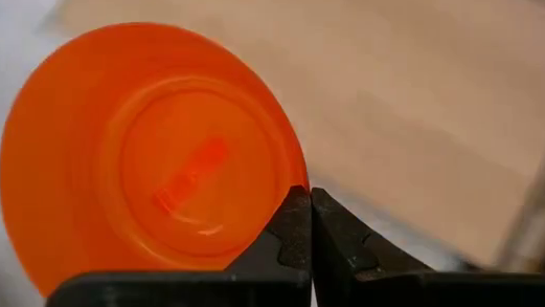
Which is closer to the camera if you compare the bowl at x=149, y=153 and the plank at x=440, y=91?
bowl

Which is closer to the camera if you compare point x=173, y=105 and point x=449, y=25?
point x=173, y=105

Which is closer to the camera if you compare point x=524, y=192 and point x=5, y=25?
point x=524, y=192

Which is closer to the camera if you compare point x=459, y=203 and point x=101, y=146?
point x=101, y=146

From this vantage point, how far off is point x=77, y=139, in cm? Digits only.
14.9

